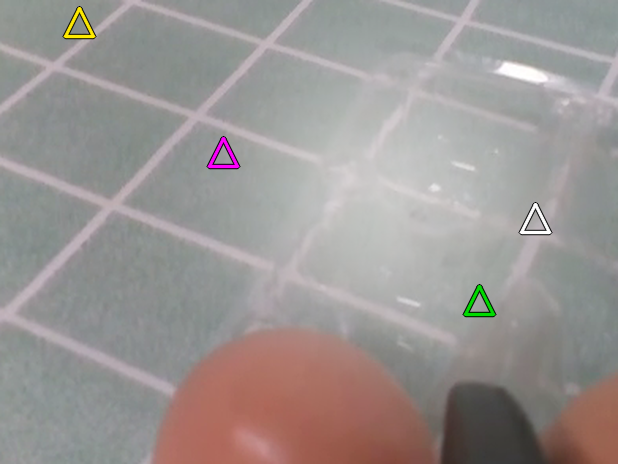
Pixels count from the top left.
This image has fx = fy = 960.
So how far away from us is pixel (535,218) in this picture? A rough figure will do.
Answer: about 235 mm
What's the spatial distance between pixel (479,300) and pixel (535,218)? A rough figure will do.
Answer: about 31 mm
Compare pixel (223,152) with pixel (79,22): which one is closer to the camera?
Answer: pixel (223,152)
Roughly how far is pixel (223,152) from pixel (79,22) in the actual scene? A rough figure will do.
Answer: about 74 mm
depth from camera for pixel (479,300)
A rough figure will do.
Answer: about 217 mm
